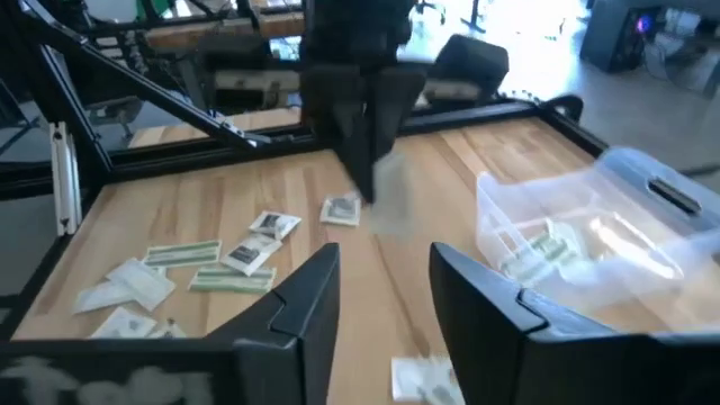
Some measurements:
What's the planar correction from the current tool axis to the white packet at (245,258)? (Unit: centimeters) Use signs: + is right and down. (-13.7, 14.8)
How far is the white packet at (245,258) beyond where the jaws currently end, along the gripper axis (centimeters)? 26.4
